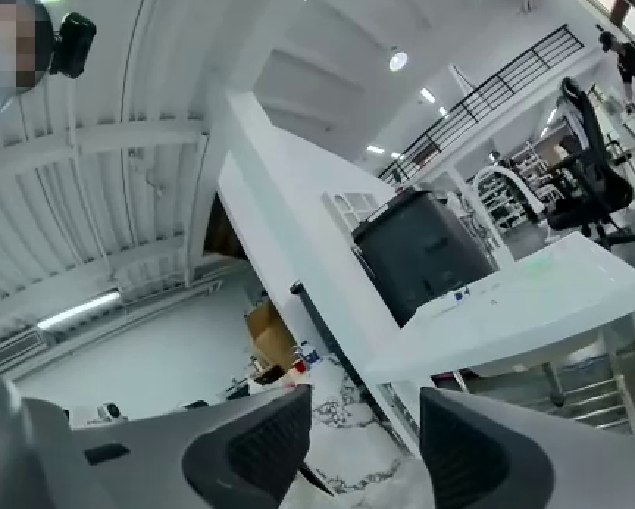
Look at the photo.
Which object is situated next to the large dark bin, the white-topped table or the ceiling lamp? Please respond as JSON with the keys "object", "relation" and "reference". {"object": "white-topped table", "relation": "next to", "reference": "large dark bin"}
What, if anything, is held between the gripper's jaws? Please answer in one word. Nothing
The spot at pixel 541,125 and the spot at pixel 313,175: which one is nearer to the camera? spot at pixel 313,175
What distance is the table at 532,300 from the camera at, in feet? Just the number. 1.2
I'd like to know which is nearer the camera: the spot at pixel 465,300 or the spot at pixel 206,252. spot at pixel 465,300
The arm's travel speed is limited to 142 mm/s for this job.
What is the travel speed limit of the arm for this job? The arm's travel speed is limited to 142 mm/s.
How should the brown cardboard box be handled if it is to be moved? It should be gripped gently so that the cardboard is not crushed.
